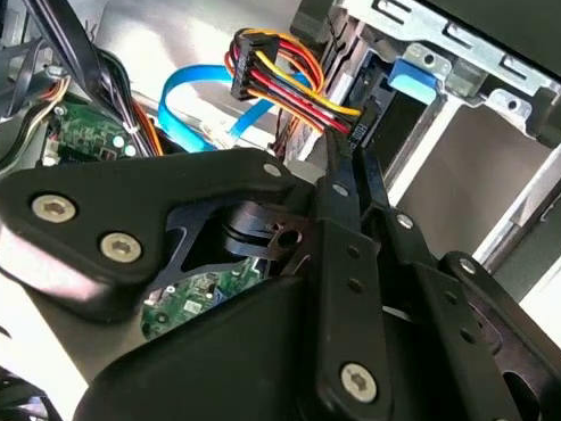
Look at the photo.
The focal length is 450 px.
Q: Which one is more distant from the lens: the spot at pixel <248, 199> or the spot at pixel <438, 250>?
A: The spot at pixel <438, 250>.
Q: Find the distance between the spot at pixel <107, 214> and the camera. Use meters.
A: 0.079 m.
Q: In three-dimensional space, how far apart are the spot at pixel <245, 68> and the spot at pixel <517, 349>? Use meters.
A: 0.121 m.
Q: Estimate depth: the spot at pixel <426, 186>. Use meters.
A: 0.296 m.
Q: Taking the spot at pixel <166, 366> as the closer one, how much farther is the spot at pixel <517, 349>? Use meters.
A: 0.036 m.
